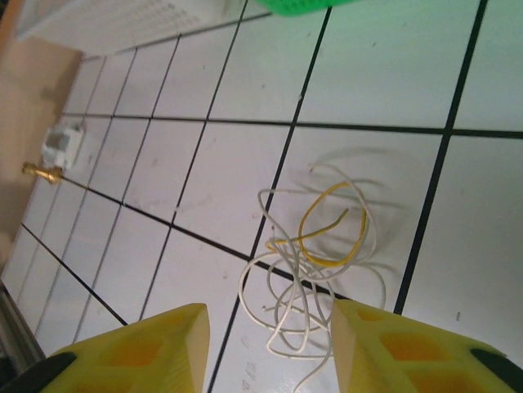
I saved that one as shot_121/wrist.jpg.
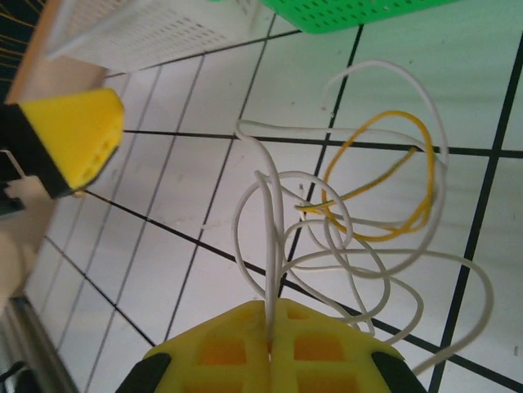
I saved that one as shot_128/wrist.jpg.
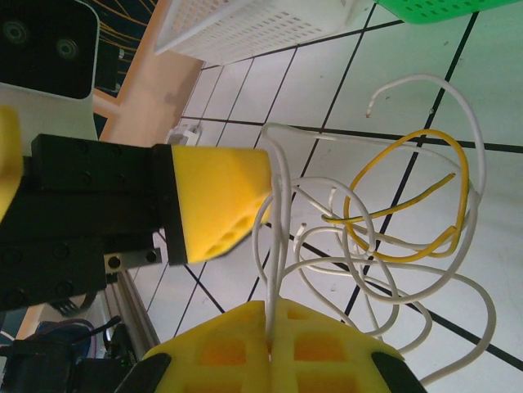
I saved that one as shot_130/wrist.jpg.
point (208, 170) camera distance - 14 cm
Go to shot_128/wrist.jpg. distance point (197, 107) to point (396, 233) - 25 cm
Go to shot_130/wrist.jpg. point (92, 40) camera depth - 15 cm
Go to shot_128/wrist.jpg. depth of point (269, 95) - 28 cm
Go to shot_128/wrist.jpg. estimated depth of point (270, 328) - 7 cm
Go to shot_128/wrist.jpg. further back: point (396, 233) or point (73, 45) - point (73, 45)
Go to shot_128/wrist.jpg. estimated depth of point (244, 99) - 30 cm
